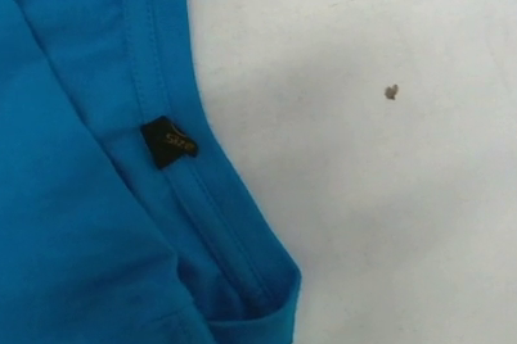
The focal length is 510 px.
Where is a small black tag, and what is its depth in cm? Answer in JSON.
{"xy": [167, 141], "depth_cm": 17.1}
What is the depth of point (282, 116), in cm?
19.3
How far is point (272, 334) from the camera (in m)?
0.189
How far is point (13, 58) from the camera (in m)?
0.155
